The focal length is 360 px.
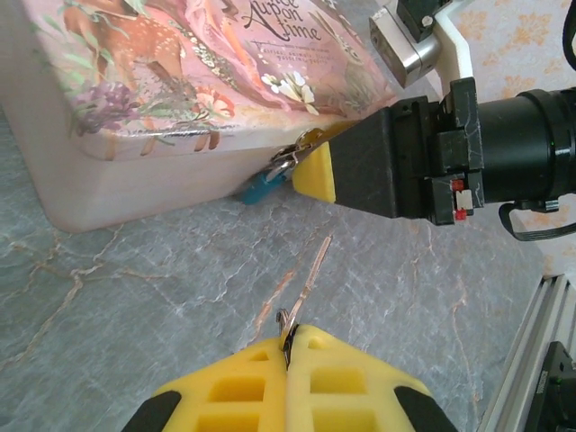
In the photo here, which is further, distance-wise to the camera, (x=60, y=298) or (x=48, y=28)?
(x=60, y=298)

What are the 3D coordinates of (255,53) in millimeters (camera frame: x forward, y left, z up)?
(187, 15, 87)

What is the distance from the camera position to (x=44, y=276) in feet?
0.533

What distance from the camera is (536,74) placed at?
575 mm

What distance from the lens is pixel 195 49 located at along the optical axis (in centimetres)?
15.9

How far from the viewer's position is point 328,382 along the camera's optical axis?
0.072 metres

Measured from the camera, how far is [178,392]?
6.4 centimetres

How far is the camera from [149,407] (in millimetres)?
60

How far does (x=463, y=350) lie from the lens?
0.335 metres

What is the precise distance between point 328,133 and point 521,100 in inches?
4.03

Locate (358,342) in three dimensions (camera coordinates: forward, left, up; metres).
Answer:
(0.261, -0.055, -0.093)

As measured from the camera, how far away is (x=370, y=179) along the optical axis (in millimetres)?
189

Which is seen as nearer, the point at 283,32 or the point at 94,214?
the point at 94,214

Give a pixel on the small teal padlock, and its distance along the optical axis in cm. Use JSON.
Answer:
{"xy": [261, 187], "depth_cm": 23.4}

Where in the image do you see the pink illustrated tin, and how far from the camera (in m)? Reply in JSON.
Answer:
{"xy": [180, 89], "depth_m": 0.142}

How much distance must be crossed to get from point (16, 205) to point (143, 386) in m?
0.106

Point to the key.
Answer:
(311, 279)

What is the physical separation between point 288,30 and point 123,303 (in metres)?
0.187

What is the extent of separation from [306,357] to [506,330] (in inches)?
16.79

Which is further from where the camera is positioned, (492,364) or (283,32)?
(492,364)
